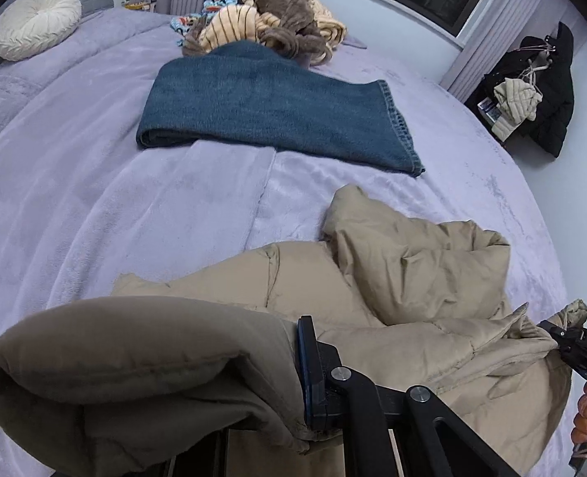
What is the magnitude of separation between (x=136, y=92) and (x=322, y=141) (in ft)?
0.959

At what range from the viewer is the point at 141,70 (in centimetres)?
31.8

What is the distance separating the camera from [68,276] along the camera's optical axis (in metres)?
0.144

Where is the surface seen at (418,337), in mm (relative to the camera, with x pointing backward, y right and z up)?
(-145, 83, -64)

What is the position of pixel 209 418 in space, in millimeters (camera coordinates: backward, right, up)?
(-52, -22, -47)

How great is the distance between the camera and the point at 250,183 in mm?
267

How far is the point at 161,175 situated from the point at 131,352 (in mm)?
232

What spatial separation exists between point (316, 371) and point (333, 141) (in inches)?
12.49

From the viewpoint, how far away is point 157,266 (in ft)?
0.625

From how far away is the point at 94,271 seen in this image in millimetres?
165

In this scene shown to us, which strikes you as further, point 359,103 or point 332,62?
point 332,62

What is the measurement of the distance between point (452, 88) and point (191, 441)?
1887 mm

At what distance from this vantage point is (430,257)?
8.88 inches

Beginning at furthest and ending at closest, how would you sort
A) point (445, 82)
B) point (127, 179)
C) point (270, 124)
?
point (445, 82)
point (270, 124)
point (127, 179)

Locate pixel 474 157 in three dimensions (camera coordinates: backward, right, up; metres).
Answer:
(-0.591, 0.534, 0.251)

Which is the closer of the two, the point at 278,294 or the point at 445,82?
the point at 278,294

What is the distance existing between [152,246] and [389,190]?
0.986 feet

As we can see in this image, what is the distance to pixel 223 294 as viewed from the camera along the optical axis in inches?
6.80

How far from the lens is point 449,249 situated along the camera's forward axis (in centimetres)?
24.8

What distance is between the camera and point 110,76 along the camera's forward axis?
28.9 cm

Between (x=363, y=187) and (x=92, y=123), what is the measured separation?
0.376 meters

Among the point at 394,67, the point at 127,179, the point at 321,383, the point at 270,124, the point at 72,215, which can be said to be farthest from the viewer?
the point at 394,67

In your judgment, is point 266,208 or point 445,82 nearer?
point 266,208
